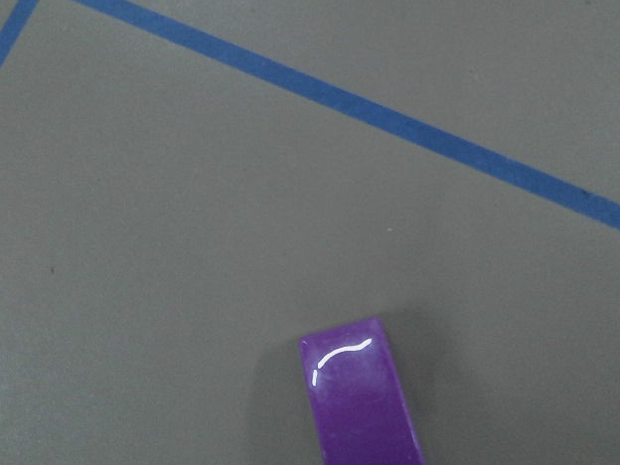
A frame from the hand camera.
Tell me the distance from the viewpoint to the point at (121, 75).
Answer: Approx. 214mm.
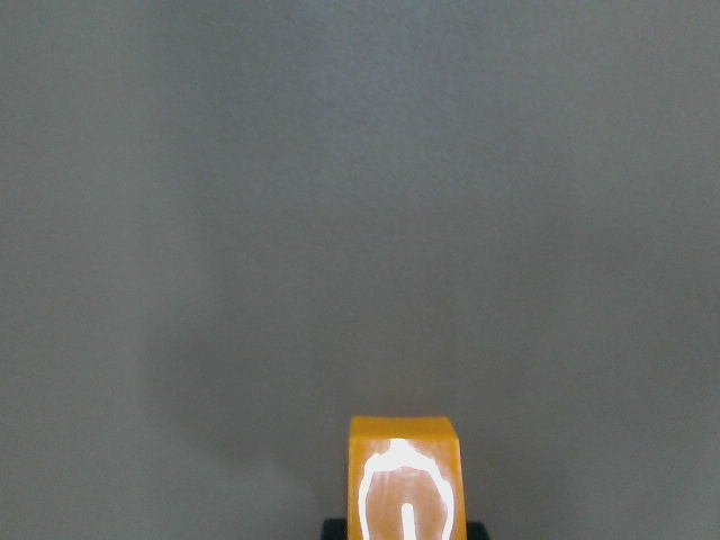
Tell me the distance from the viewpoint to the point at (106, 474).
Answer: Approx. 175mm.
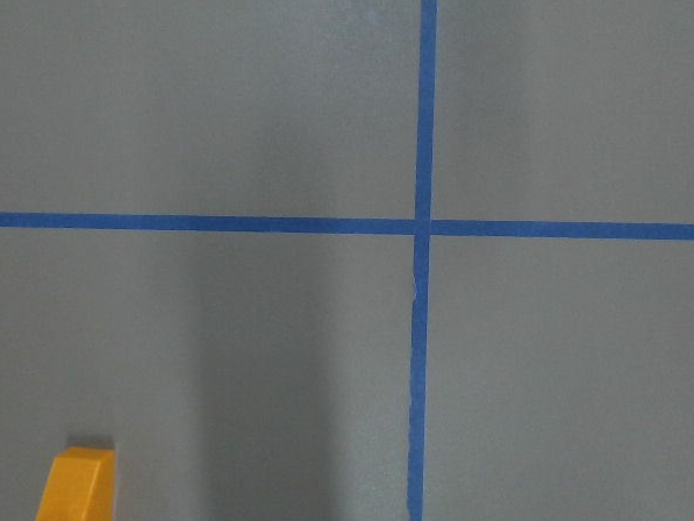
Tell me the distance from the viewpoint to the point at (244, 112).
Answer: Approx. 348mm.
